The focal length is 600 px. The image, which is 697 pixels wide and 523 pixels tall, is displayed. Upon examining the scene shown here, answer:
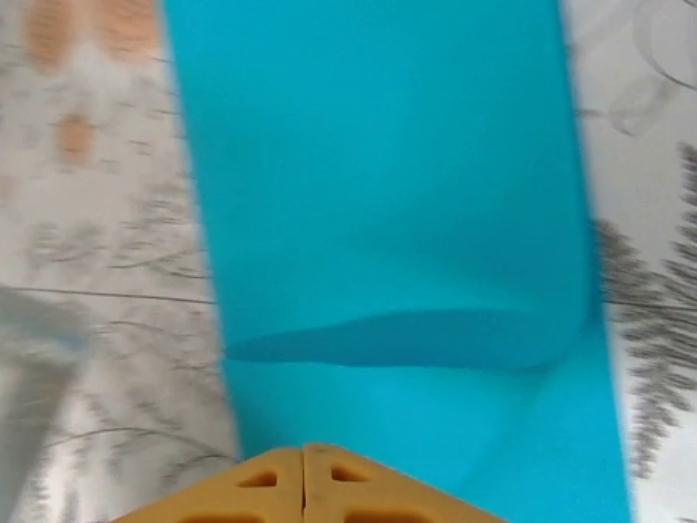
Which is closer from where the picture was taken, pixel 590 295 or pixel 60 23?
pixel 590 295

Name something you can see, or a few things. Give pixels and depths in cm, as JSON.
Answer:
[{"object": "paper", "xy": [392, 184], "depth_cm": 13.6}]

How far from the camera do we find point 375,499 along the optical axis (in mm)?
74

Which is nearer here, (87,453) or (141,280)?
(141,280)

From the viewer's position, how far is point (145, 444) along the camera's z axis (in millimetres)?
192

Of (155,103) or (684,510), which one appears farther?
(155,103)

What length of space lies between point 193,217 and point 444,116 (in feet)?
0.254

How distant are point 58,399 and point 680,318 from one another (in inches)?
4.44

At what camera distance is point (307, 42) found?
0.465ft

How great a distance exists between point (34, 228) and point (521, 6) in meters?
0.177

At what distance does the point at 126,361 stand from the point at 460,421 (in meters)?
0.113

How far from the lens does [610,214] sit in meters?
0.115

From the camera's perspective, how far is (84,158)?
0.621ft

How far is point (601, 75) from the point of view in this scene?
112 mm

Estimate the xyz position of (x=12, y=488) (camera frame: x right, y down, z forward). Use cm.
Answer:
(-6.0, 4.1, 10.3)

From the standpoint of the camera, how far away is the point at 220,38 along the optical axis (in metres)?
0.155

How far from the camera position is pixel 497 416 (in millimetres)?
131

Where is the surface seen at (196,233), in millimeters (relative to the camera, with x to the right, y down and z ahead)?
(-43, -8, 169)
